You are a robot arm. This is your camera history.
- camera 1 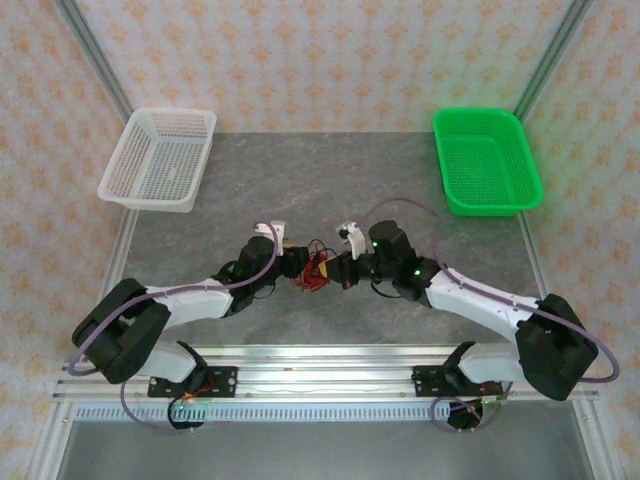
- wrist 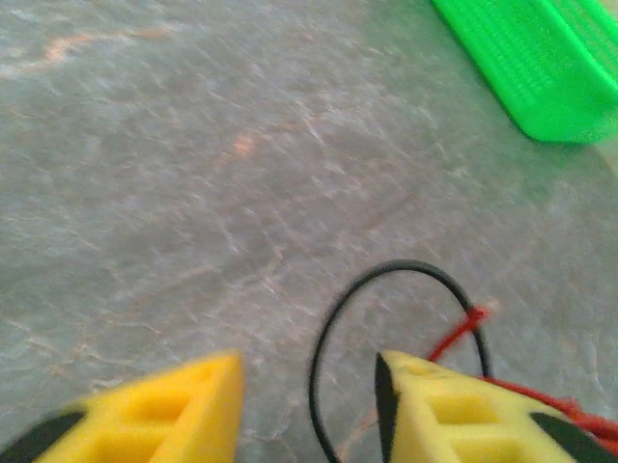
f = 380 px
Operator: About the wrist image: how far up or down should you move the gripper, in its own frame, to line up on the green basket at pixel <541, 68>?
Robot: 5.5 centimeters up.
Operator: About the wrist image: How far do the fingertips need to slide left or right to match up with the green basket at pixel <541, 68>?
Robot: 24.3 centimeters right.
